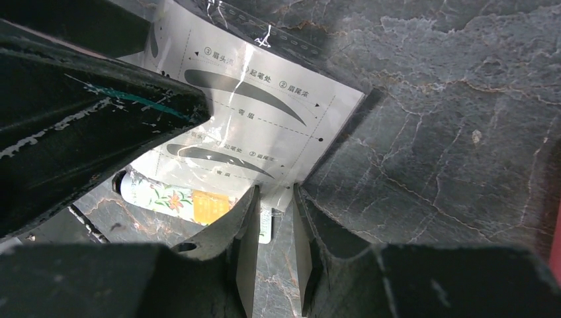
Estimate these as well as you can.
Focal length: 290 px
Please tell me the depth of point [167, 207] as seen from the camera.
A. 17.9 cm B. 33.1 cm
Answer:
A.
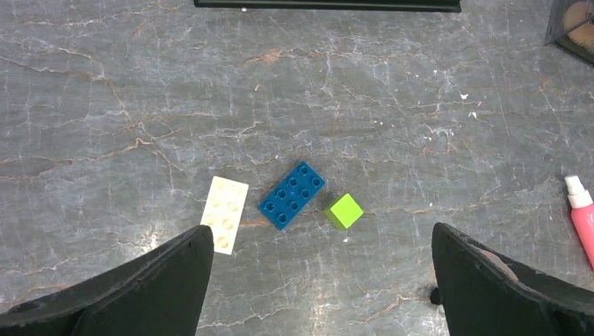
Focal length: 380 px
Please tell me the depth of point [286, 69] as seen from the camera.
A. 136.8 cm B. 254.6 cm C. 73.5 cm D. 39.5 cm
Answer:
D.
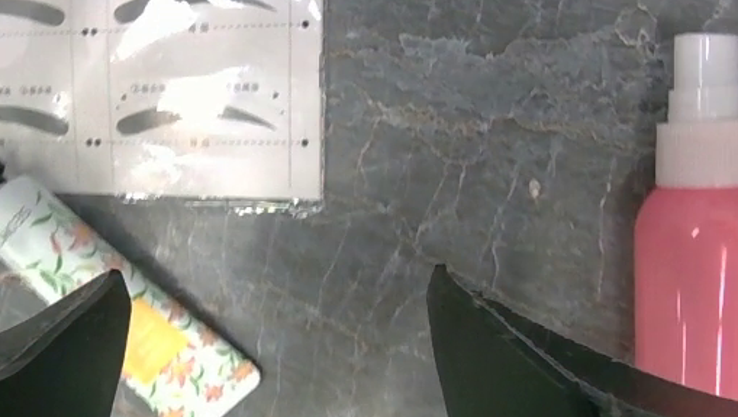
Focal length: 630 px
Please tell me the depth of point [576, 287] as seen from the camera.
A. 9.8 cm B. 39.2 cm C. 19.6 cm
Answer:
C.
